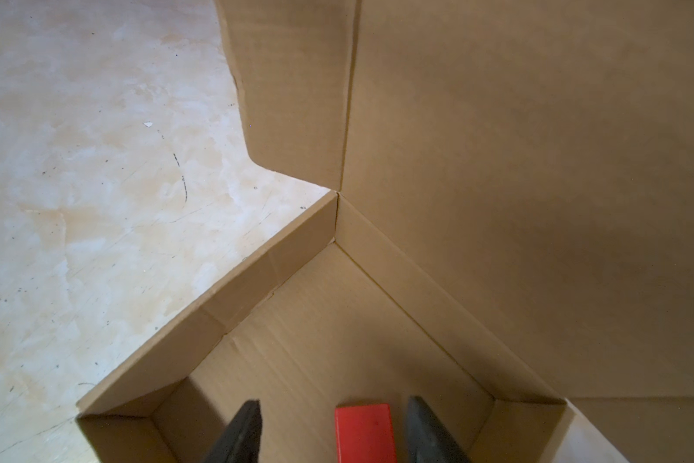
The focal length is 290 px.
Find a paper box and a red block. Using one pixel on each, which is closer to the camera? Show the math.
Paper box: at (520, 137), depth ≈ 7.6 cm
Red block: at (363, 424), depth ≈ 15.4 cm
Depths: 7.6 < 15.4
Closer: paper box
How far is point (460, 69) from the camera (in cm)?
7.6
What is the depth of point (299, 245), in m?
0.177
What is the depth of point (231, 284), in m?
0.149
